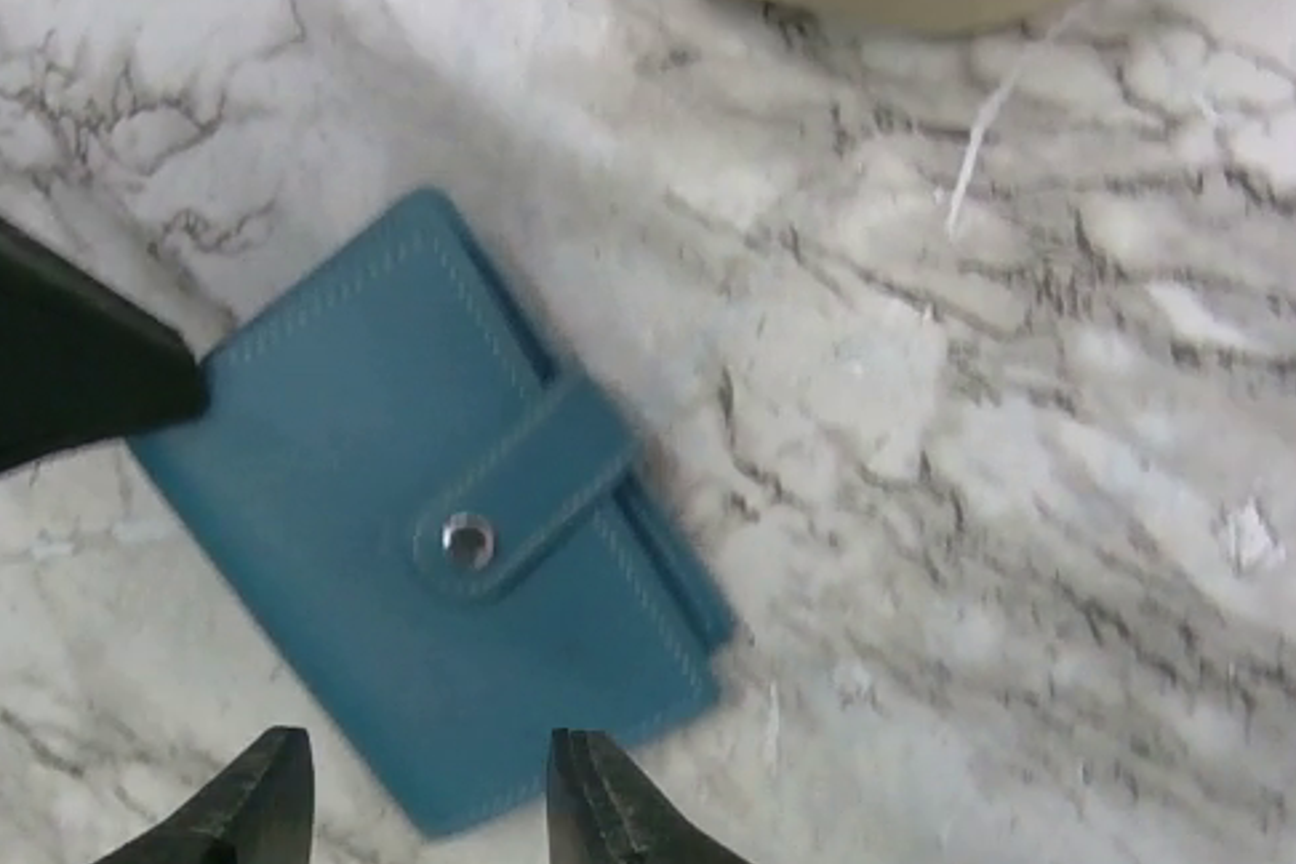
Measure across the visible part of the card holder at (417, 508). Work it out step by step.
True span ≈ 7.6 cm
Edges: (288, 662), (613, 408)
Apparent span = sqrt((613 - 288)^2 + (662 - 408)^2) = 412 px
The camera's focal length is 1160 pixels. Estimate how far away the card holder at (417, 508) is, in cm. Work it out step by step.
Depth = focal length * true span / apparent span = 1160 * 7.6 / 412 = 21.4 cm
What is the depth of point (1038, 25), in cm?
19.2
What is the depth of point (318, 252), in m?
0.251
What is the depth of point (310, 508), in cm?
20.7
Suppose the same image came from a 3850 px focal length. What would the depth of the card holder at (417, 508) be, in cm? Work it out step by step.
Depth = focal length * true span / apparent span = 3850 * 7.6 / 412 = 71.0 cm
